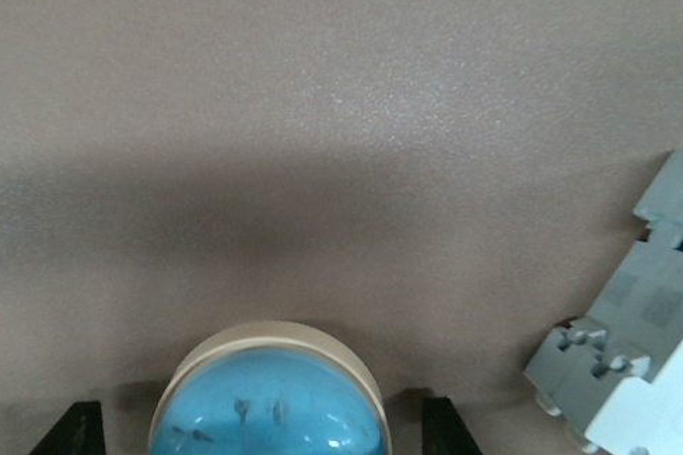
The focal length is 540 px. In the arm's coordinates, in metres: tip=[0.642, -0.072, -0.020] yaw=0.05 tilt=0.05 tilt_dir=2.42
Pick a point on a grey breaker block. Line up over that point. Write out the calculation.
Grey breaker block: pixel (666, 364)
Where the gripper would land: (262, 409)
Error right in the image ≈ 0.088 m
Error up in the image ≈ 0.032 m
Image right, in the arm's axes = (cos(yaw), sin(yaw)) = (cos(0.05), sin(0.05)) = (0.999, 0.050)
Image up, in the arm's axes = (-sin(yaw), cos(yaw)) = (-0.050, 0.999)
Move = error right × image right + error up × image up = 0.088 × (0.999, 0.050) + 0.032 × (-0.050, 0.999) = (0.086, 0.036) m
Goal = tip + move = (0.642, -0.072) + (0.086, 0.036) = (0.728, -0.036) m
Distance to move = √(0.086² + 0.036²) = 0.093 m
Lined up to begin with (within 0.02 m)? 0.093 ≥ 0.02, so no
